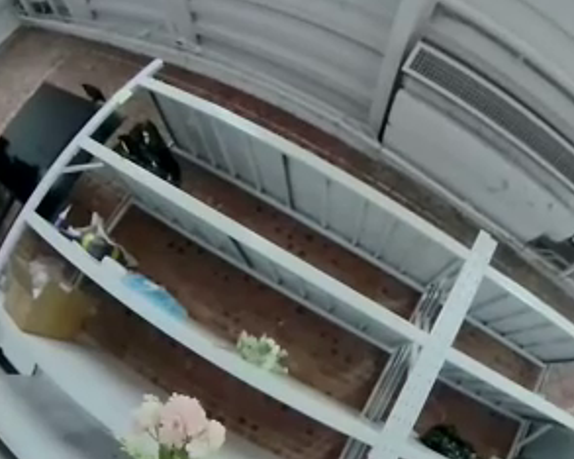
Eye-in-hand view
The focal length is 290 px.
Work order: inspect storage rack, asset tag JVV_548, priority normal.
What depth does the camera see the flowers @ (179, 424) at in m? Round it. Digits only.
0.4

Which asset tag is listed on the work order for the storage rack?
JVV_548

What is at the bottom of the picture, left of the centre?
It is a bunch of pale pink flowers.

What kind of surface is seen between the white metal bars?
A brown surface with dark spots

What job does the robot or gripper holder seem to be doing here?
It seems to be placing or arranging items on a metal-framed shelving unit.

